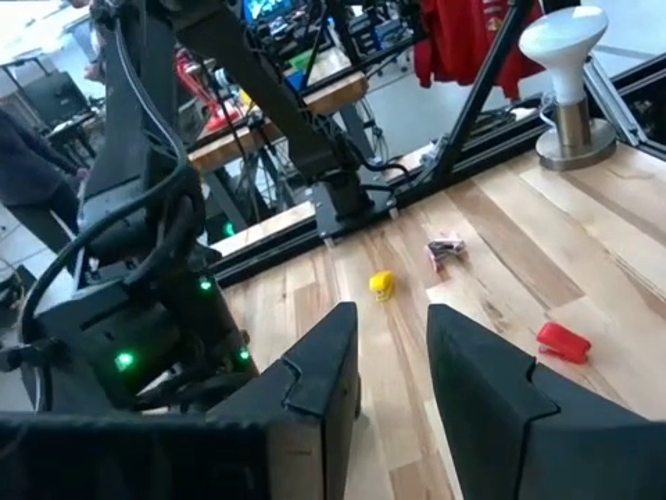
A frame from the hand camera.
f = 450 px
Between point <186, 236> and point <63, 114>, which is at greater depth?
Answer:
Point <63, 114>.
Find out if point <441, 115> is farther than 4 meters from the camera
Answer yes or no.
Answer:
No.
What distance is point <64, 45> from the camera at?
Answer:
4.50 meters.
Depth difference? point <32, 270> vs. point <391, 336>.
Answer:
3.73 meters.
If I'm looking through this camera, how far away is point <33, 382>?
Answer:
0.25 meters.
distance from point <33, 382> to point <391, 336>?
Answer:
0.32 meters.
Can you estimate how far point <63, 114> is from point <186, 236>?
Answer:
5.32 meters.
